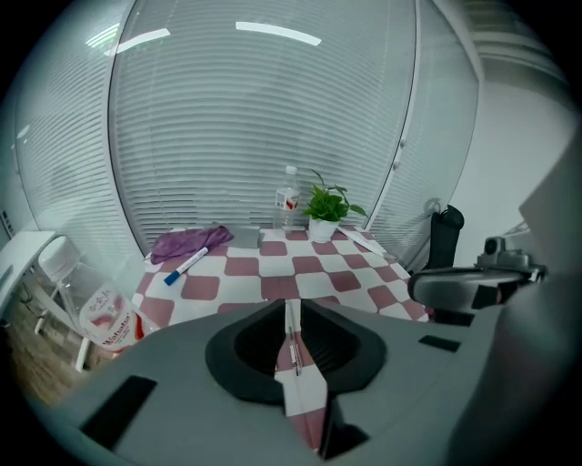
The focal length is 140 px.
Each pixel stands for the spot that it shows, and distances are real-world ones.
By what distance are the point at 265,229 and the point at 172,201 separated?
0.355 meters

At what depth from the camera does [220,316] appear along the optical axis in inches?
2.75

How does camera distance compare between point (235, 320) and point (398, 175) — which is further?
point (398, 175)

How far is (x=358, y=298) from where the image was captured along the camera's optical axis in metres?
0.305

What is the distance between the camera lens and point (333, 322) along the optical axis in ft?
0.211

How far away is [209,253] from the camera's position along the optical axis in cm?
35.1

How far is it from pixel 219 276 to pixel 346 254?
0.392m

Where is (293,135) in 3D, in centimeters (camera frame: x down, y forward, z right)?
(-31.0, 38.4, 0.4)

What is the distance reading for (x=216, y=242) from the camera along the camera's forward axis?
376 millimetres

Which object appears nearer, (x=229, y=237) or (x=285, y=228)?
(x=229, y=237)

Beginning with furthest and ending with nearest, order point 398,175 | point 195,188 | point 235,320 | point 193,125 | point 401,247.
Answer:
point 401,247 > point 398,175 > point 195,188 > point 193,125 > point 235,320

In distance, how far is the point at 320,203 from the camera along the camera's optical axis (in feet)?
1.446

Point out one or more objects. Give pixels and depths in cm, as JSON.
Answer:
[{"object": "marker", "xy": [186, 265], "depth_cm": 28.7}]

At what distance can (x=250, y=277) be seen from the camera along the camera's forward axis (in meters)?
0.315

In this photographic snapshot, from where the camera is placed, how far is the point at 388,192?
0.613 meters

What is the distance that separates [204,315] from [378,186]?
79.3cm

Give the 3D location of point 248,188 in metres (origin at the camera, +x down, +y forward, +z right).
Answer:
(-0.150, 0.452, -0.150)

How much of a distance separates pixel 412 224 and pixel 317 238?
3.164 ft
